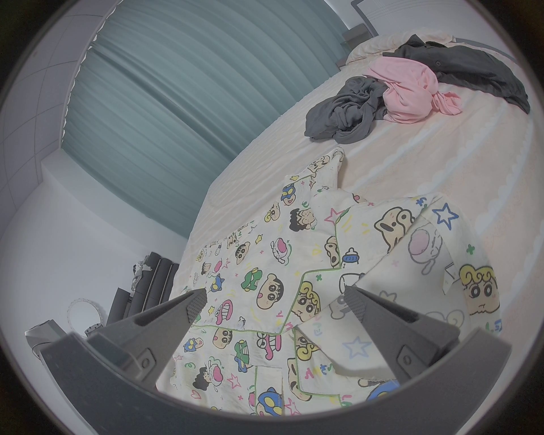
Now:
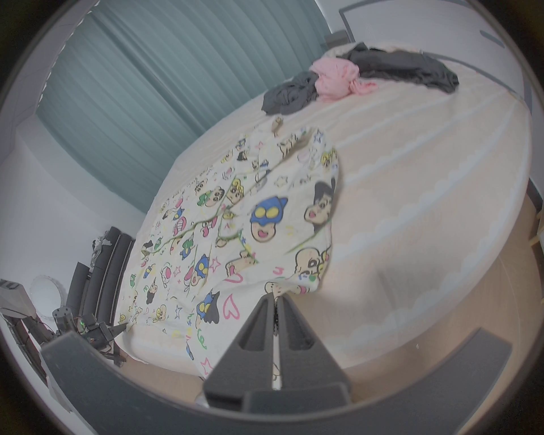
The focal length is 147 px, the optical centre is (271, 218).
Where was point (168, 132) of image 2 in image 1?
[198, 159]
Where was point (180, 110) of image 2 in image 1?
[206, 135]
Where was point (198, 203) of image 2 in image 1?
[243, 285]
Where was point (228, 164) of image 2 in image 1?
[277, 229]
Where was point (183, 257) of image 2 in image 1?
[235, 366]
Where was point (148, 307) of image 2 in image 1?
[198, 394]
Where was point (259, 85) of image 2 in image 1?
[285, 97]
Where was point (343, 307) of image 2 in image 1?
out of view
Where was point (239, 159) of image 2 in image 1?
[293, 225]
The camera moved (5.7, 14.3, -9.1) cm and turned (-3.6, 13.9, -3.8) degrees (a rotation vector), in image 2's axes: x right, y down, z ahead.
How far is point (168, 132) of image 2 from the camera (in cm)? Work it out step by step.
In image 1: (198, 159)
Lens distortion: too large to triangulate
Estimated depth ~ 125.5 cm
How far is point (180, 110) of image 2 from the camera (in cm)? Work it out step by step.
In image 1: (206, 135)
Lens distortion: too large to triangulate
Estimated depth ~ 112.3 cm
